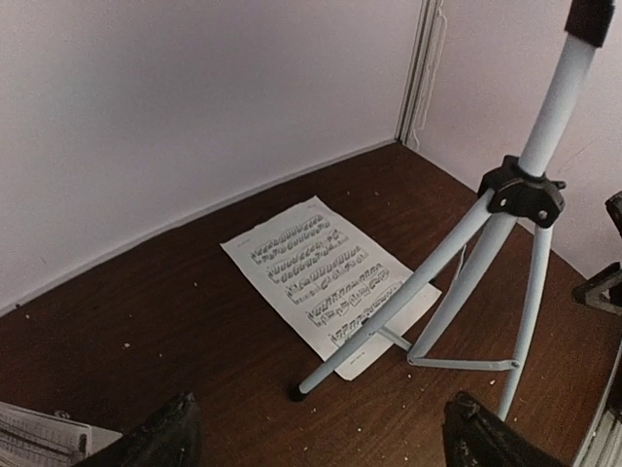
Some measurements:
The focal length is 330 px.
which nearer the spot at pixel [234, 259] vs the spot at pixel [487, 450]	The spot at pixel [487, 450]
the spot at pixel [420, 283] compared to the spot at pixel [332, 49], nearer	The spot at pixel [420, 283]
farther from viewpoint the spot at pixel [233, 72] vs the spot at pixel [284, 161]	The spot at pixel [284, 161]
the spot at pixel [72, 290] distance from viewpoint	43 centimetres
Euclidean distance the spot at pixel [332, 49] to the spot at pixel [72, 290]	63 centimetres
the spot at pixel [487, 450] ↔ the spot at pixel [284, 161] distance	64 centimetres
